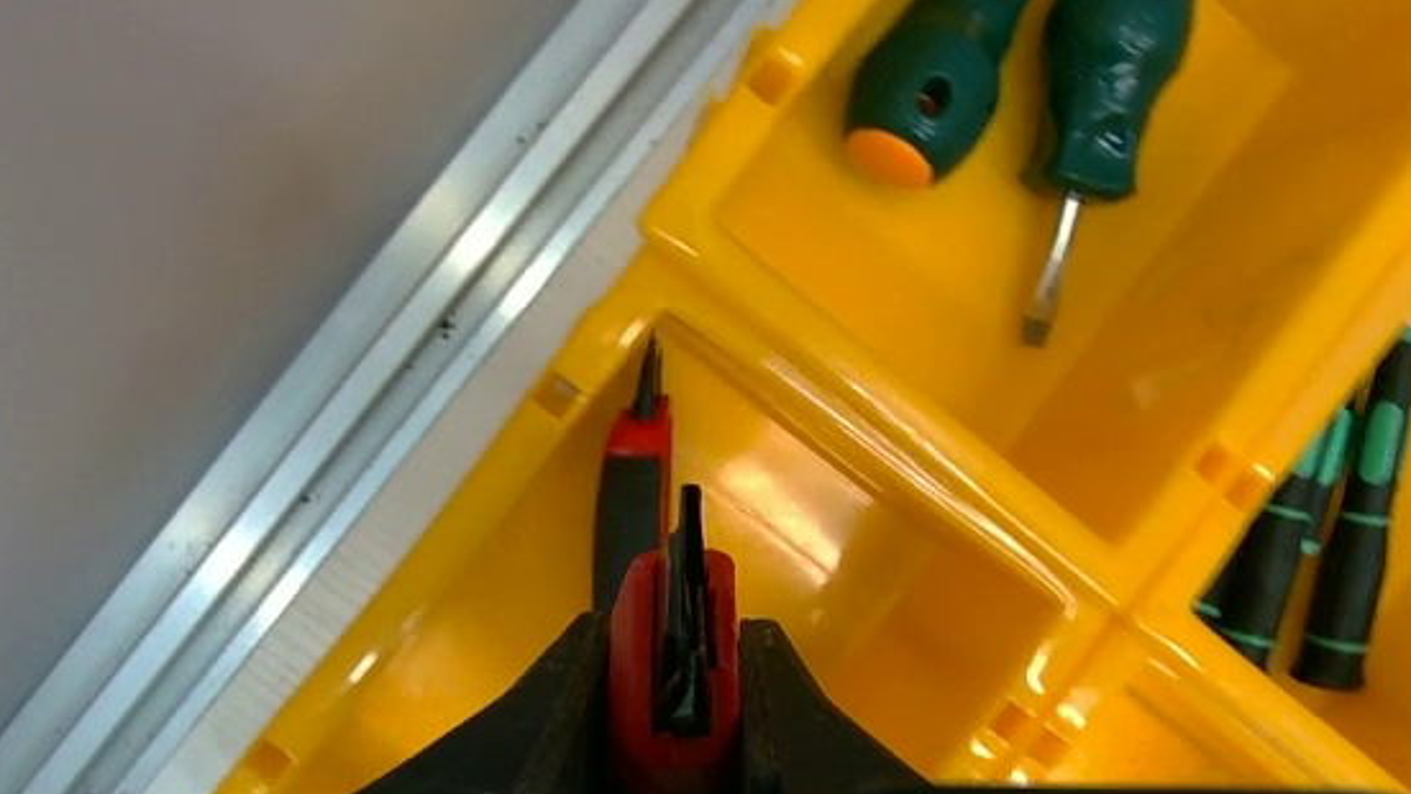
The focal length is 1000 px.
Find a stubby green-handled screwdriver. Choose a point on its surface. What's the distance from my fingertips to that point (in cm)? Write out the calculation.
Where the fingertips would meet: pixel (676, 636), depth ~ 14.9 cm
Stubby green-handled screwdriver: pixel (923, 101), depth ~ 22.3 cm
Ahead = object depth - fingertip depth = 22.3 - 14.9 = 7.4 cm
Right of the fingertips ~ 5.2 cm
Down from the fingertips ~ -11.2 cm
Straight-line distance = sqrt(ahead**2 + right**2 + down**2) = sqrt(7.4**2 + 5.2**2 + (-11.2)**2) = 14.4 cm
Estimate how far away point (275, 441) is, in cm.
26.3
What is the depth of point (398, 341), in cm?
26.4
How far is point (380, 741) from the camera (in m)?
0.252
